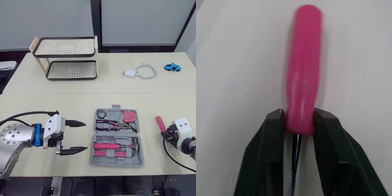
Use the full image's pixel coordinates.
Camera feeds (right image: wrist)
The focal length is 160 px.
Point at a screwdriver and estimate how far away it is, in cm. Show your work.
Position in the image: (304, 61)
Edges: (287, 99), (314, 101)
Size in pixels = √((314 - 287)² + (101 - 99)²) = 27 px
True size ≈ 1.6 cm
Distance from the camera = focal length × true size / size in pixels = 160 × 1.6 / 27 = 9.5 cm
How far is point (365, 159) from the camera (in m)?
0.06
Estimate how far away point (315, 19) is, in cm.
10.6
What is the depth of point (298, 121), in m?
0.09
